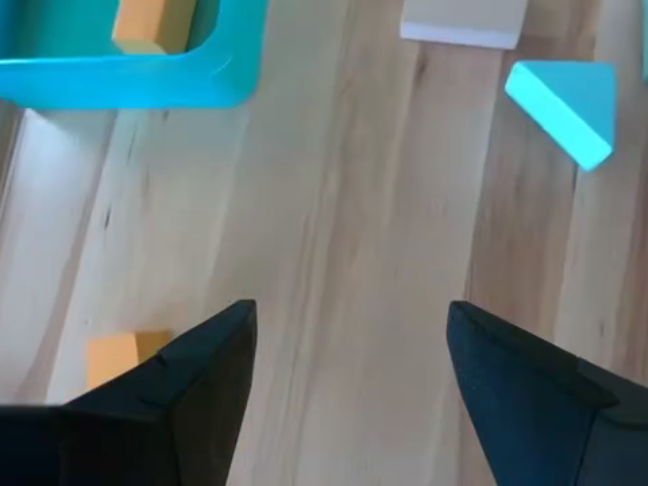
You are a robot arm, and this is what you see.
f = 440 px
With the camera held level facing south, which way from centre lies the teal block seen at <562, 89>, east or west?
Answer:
west
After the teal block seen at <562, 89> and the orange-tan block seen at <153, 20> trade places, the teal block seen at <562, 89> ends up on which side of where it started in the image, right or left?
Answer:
left
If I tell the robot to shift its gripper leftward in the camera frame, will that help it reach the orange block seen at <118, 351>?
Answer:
yes
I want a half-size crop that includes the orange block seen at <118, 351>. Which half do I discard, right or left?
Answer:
right
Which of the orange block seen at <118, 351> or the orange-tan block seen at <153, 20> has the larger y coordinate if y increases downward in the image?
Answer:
the orange block
